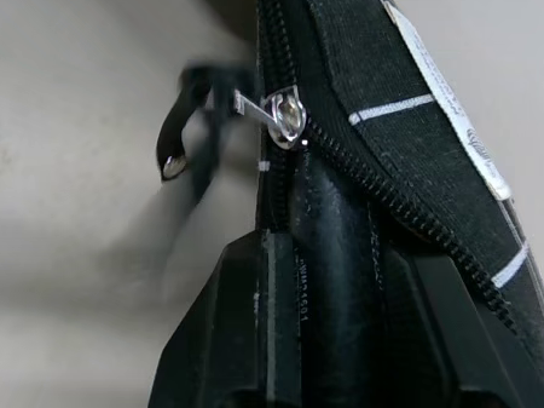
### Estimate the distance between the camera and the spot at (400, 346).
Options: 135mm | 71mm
71mm

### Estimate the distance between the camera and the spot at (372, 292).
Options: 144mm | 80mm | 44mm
80mm

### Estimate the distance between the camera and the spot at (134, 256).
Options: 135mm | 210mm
135mm

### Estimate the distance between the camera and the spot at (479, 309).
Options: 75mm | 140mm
75mm

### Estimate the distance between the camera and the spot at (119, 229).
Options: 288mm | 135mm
135mm

